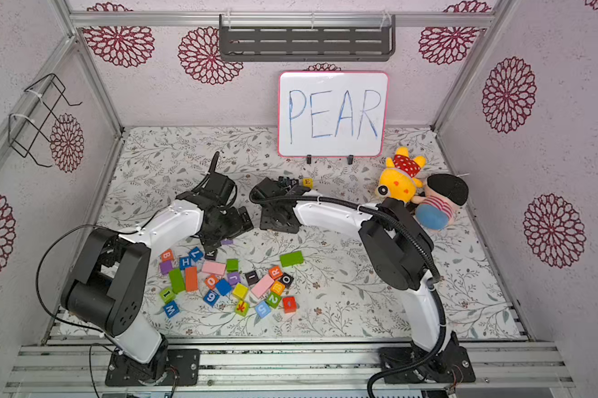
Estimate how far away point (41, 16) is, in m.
0.860
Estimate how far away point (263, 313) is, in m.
0.824
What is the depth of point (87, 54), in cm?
102.1
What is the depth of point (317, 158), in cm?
115.0
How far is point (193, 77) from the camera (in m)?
1.121
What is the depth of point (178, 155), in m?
1.157
